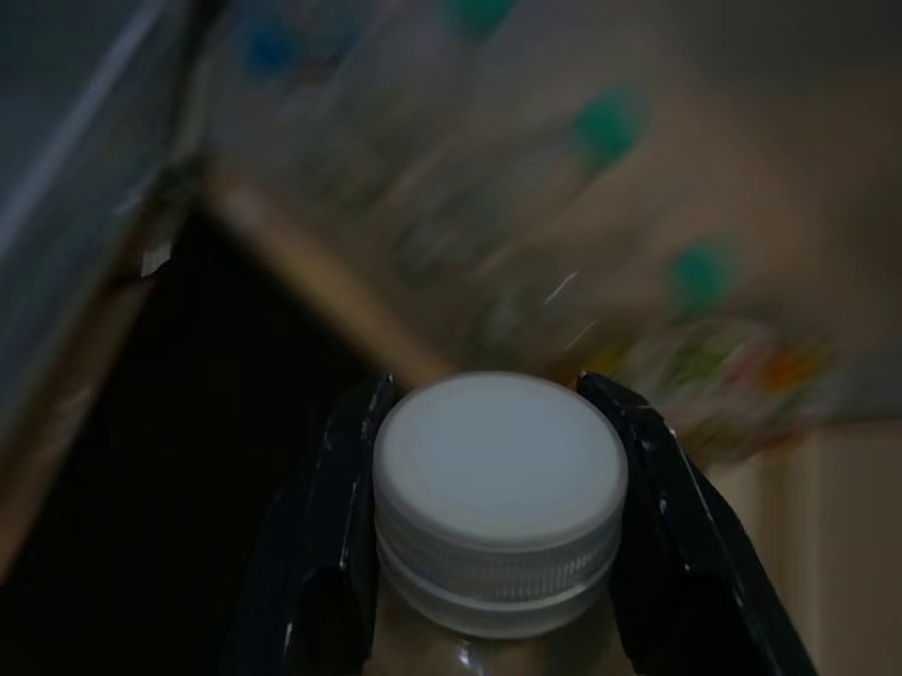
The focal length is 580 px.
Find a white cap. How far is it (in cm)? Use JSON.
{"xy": [499, 479], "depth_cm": 7.4}
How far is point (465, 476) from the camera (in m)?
0.07
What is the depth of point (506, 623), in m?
0.07
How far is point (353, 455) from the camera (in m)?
0.07
